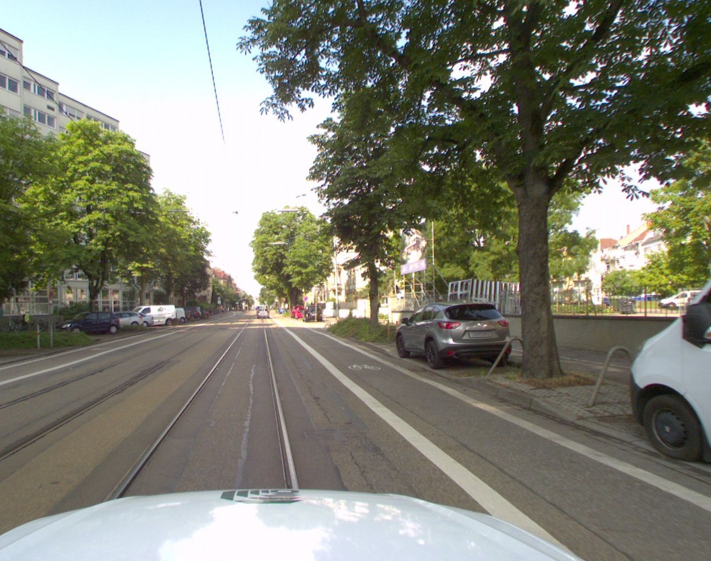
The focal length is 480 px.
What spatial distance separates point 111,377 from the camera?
34.4 ft

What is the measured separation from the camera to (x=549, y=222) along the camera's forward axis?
46.2 m

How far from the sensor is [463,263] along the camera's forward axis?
48.0 meters

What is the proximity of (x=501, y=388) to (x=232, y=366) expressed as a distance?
22.5ft

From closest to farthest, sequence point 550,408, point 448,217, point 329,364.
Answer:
point 550,408 < point 329,364 < point 448,217

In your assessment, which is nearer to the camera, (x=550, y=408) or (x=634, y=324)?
(x=634, y=324)

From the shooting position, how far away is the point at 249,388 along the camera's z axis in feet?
29.1

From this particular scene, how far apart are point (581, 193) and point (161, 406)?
11.5 m

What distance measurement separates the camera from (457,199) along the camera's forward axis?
15914 mm

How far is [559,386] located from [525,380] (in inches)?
24.7

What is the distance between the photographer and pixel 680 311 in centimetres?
557

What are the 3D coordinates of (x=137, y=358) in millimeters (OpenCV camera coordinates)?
(-7328, 2559, 14760)

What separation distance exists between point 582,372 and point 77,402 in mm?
7704

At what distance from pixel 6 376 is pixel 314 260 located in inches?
2272

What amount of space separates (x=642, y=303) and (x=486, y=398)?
3580mm

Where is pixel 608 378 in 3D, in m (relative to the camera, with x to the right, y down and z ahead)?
(2.91, 1.17, 6.46)

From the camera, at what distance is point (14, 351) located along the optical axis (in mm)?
17158

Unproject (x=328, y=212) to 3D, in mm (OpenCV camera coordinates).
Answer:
(-1591, -3339, 24193)

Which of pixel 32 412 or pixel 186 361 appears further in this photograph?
pixel 186 361

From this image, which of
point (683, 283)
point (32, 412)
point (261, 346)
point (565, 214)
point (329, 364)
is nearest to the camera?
point (683, 283)

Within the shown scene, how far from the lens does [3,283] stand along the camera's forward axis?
18.1 meters

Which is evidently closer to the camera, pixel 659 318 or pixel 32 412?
pixel 659 318

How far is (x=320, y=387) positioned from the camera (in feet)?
30.5
